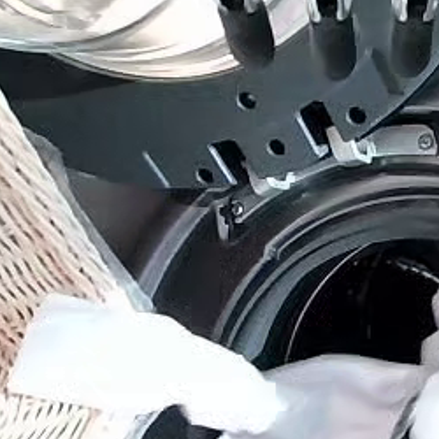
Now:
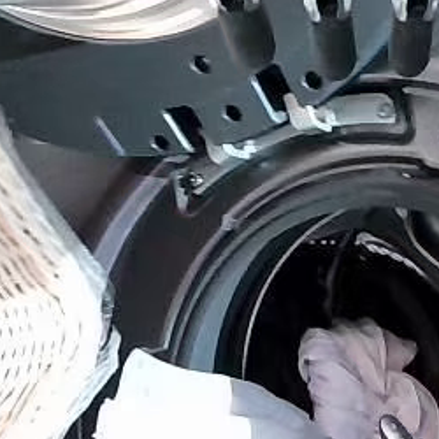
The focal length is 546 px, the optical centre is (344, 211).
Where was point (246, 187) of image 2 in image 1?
[288, 217]
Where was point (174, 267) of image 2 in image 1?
[216, 296]
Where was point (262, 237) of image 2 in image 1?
[303, 267]
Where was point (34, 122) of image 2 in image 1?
[86, 160]
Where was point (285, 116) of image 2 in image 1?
[327, 149]
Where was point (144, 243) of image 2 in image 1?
[186, 271]
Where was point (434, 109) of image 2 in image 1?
out of view
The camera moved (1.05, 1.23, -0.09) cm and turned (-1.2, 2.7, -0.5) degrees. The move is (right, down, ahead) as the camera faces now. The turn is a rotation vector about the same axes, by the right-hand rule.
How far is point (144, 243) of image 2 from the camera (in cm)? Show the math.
Same point in image 1: (186, 271)
Lens distortion: small
Without the rotation = (186, 271) rotated by (1.2, -2.7, 0.5) degrees = (158, 259)
Parallax in y = 259 − 243 = 16 px
Pixels from centre = 259 − 211 = 48 px
Depth = (focal length × move down − pixels from centre × move ahead) ÷ parallax = (546 × 1.23 − 48 × (-0.09)) ÷ 16 = (671.58 − (-4.32)) ÷ 16 = 675.9 ÷ 16 = 42.2 cm
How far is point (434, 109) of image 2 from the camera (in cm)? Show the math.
Same point in image 1: out of view, so can't triangulate
Depth ≈ 33.8 cm
